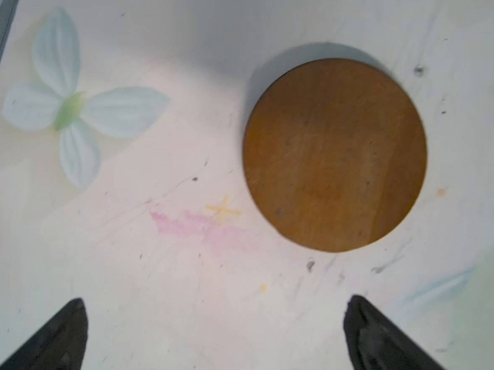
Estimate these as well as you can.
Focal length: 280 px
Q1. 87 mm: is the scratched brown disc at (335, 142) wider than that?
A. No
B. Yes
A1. B. Yes

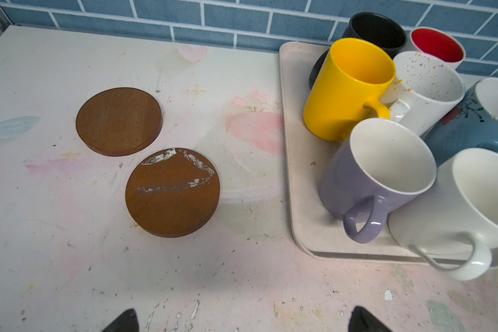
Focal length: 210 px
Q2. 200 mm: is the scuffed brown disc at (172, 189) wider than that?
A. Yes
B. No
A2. B. No

